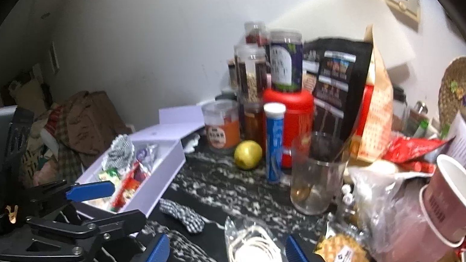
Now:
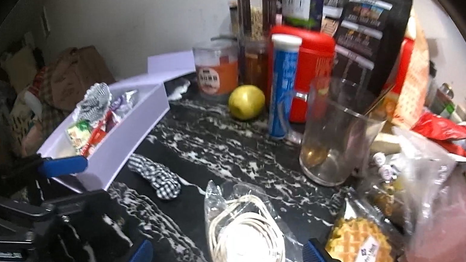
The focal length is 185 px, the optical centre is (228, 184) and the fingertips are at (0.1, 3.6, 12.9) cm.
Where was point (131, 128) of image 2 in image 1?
[158, 178]
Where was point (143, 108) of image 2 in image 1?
[166, 162]
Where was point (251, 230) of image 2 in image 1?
[257, 248]
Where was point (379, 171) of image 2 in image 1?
[343, 199]
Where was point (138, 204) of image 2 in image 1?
[171, 237]
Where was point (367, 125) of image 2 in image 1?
[335, 167]
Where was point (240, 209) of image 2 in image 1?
[248, 236]
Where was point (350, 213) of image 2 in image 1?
[330, 232]
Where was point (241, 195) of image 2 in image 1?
[248, 226]
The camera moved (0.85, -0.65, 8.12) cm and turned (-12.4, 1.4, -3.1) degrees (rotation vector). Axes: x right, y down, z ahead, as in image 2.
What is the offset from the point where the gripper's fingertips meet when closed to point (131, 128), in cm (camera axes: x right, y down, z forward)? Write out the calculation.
Same point in image 1: (158, 178)
Lens distortion: too large to triangulate
Estimated depth ≈ 24.6 cm
Right of the camera ≈ -14.8 cm
Down from the camera ≈ -8.7 cm
From the fingertips = (right, down, depth) - fingertips = (-14.8, -8.7, 24.6) - (0.1, 3.6, 12.9) = (-14.9, -12.3, 11.7) cm
Between the fingers? no
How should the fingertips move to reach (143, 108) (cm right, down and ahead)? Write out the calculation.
Same point in image 1: (166, 162)
Lens distortion: too large to triangulate
Estimated depth ≈ 25.8 cm
Right of the camera ≈ -13.6 cm
Down from the camera ≈ -12.2 cm
From the fingertips = (right, down, depth) - fingertips = (-13.6, -12.2, 25.8) - (0.1, 3.6, 12.9) = (-13.7, -15.8, 12.9) cm
Between the fingers? no
